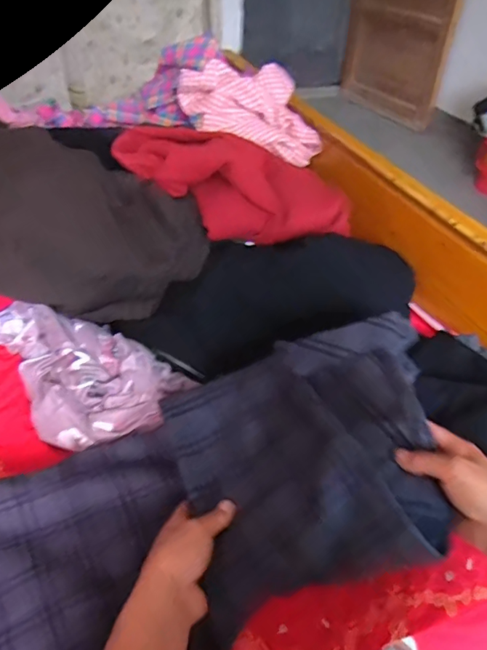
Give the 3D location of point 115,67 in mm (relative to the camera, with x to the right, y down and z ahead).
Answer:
(-632, -1273, 2432)

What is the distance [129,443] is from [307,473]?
0.213 meters

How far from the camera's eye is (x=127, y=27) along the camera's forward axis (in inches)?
90.82

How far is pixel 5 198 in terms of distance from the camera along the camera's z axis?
0.698m

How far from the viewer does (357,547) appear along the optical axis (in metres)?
0.420

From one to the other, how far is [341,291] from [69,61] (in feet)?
7.489

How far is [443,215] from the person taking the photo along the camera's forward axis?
26.41 inches

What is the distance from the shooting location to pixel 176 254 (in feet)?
2.321

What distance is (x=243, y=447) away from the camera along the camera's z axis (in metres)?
0.505

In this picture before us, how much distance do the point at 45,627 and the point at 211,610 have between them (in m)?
0.146

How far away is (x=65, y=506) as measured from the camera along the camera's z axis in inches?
19.63

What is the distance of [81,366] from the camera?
2.043 feet

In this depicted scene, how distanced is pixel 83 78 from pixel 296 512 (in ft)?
8.331

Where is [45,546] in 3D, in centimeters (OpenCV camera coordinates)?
(-19.1, 21.4, 47.4)

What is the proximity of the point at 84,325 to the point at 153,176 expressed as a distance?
242mm

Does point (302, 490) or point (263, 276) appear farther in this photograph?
point (263, 276)

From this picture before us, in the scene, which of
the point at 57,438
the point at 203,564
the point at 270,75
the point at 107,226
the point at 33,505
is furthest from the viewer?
the point at 270,75

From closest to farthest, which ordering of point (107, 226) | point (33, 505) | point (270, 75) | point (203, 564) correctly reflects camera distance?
point (203, 564)
point (33, 505)
point (107, 226)
point (270, 75)

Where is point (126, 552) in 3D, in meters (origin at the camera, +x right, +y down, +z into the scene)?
(-0.114, 0.222, 0.478)

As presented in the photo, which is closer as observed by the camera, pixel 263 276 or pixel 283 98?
pixel 263 276

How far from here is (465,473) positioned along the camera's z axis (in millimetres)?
406

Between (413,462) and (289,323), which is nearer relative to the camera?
(413,462)

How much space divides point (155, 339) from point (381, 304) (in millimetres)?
325
